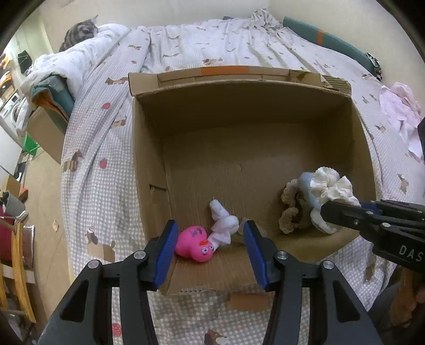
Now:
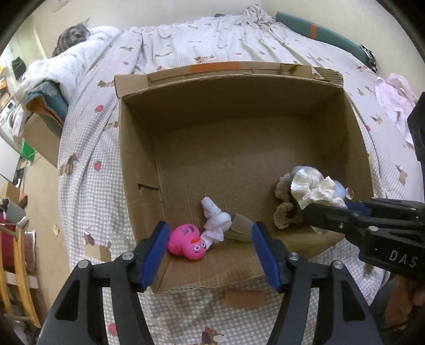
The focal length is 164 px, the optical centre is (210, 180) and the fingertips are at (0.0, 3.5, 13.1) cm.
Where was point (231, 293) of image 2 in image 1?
[236, 296]
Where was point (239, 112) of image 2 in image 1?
[249, 117]
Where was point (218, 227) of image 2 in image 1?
[225, 230]
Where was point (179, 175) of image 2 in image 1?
[188, 177]
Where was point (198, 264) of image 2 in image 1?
[206, 266]
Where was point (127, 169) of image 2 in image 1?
[140, 169]
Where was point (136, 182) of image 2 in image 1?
[148, 183]
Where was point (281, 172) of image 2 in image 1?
[287, 178]
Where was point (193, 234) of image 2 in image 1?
[201, 236]
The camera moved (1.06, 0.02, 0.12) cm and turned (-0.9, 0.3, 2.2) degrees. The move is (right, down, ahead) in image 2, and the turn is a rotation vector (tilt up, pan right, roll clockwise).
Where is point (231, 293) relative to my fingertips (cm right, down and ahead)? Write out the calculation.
Match in image 1: (236, 296)
Lens distortion: too large to triangulate
Depth by eye ≈ 16.8 cm
Right of the camera ≈ 2.6 cm
Down from the camera ≈ 14.2 cm
From the fingertips = (right, down, depth) - fingertips = (2.6, 14.2, 16.8) - (0.0, 3.5, 13.1) = (2.6, 10.7, 3.7) cm
Between the fingers? no
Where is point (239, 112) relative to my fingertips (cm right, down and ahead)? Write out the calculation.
Match in image 1: (249, 117)
Lens distortion: small
Without the rotation = (249, 117) rotated by (0.9, -0.3, -2.2) degrees = (246, 113)
Disparity in x = 246 - 239 = 7 px, too small to triangulate
Depth by eye ≈ 21.1 cm
Right of the camera ≈ 4.0 cm
Down from the camera ≈ -9.4 cm
From the fingertips = (right, down, depth) - fingertips = (4.0, -9.4, 21.1) - (0.0, 3.5, 13.1) = (4.0, -12.9, 8.0) cm
Between the fingers? no
